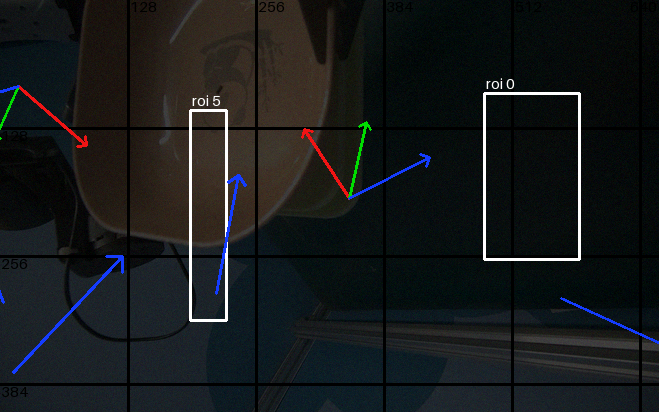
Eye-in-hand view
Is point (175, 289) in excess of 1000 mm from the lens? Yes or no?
No
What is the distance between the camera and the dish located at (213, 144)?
142 mm
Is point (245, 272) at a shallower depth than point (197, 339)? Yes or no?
No
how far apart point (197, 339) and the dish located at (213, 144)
542 mm
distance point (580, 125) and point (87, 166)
369 mm
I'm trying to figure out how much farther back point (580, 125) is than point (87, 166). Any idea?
87 mm
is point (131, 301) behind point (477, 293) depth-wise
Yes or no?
Yes
